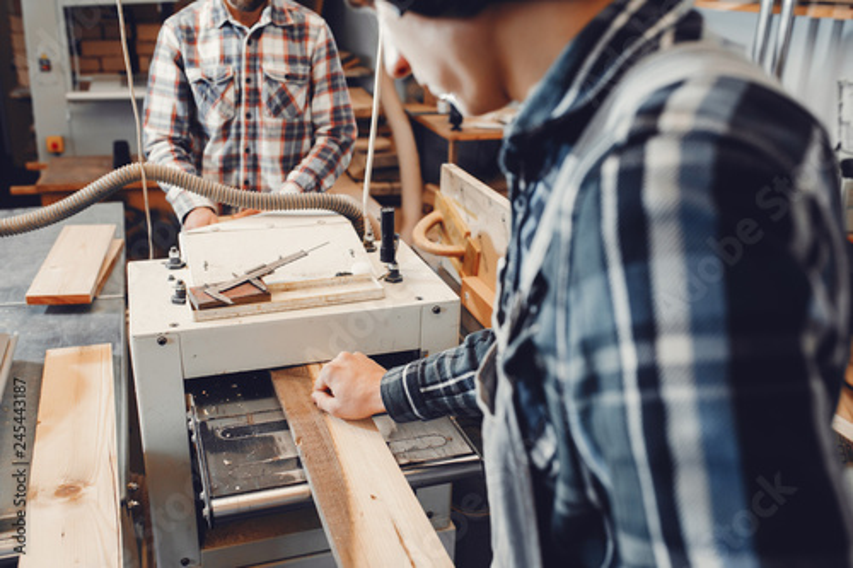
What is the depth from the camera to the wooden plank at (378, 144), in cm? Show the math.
Edge pixels: (354, 146), (393, 143)
Real span across the view ~ 19.6 cm
Apparent span = sqrt((393 - 354)**2 + (146 - 143)**2) = 39 px
Focal length ~ 730 px
Depth = focal length * real span / apparent span = 730 * 19.6 / 39 = 366.9 cm
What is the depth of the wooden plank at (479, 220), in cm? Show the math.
Edge pixels: (441, 166), (497, 266)
Real span across the view ~ 24.4 cm
Apparent span = sqrt((497 - 441)**2 + (266 - 166)**2) = 115 px
Depth = focal length * real span / apparent span = 730 * 24.4 / 115 = 154.9 cm
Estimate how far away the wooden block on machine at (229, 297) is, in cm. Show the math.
Edge pixels: (189, 299), (269, 291)
Real span across the view ~ 11.8 cm
Apparent span = sqrt((269 - 189)**2 + (299 - 291)**2) = 80 px
Depth = focal length * real span / apparent span = 730 * 11.8 / 80 = 107.7 cm
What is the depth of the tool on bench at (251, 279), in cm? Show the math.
Edge pixels: (189, 290), (329, 242)
Real span across the view ~ 22.0 cm
Apparent span = sqrt((329 - 189)**2 + (290 - 242)**2) = 148 px
Depth = focal length * real span / apparent span = 730 * 22.0 / 148 = 108.5 cm
